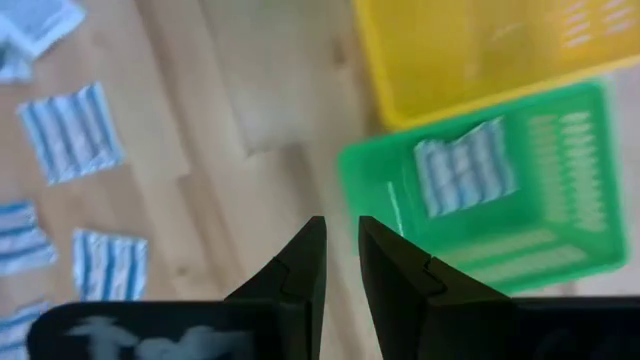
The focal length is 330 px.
Q: Cropping away the lower part of the picture bit by bit, which of the blue-striped bandage packet located at x=67, y=119 or the white blue-striped packet located at x=110, y=255 is the last to remain? Return JSON.
A: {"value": "the blue-striped bandage packet"}
Q: If this image were projected onto a see-through screen, is the blue-striped bandage packet located at x=67, y=119 on the left or right for viewers behind the screen? Return JSON.
A: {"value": "right"}
